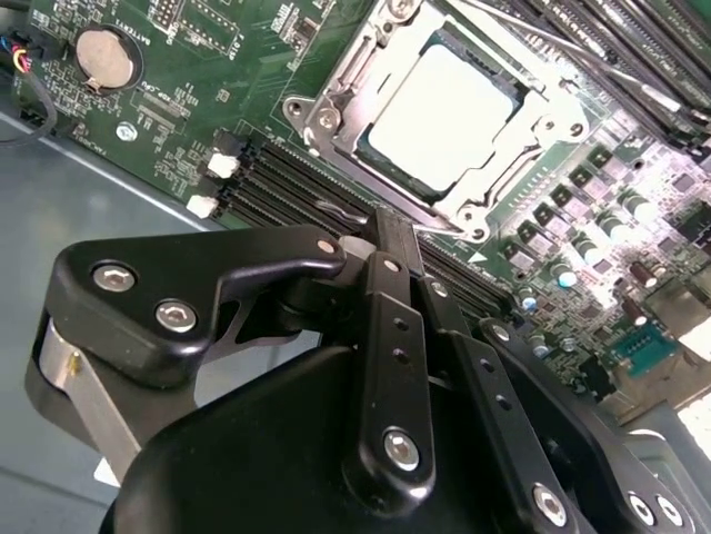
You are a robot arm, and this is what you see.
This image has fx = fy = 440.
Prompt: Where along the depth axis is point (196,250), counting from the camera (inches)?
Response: Somewhere near 3.5 inches.

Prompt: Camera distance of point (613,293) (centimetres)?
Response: Approximately 20.9 centimetres.

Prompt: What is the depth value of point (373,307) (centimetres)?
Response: I'd say 9.4 centimetres.

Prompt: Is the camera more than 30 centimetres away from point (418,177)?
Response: no

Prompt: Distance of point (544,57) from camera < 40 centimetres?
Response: yes

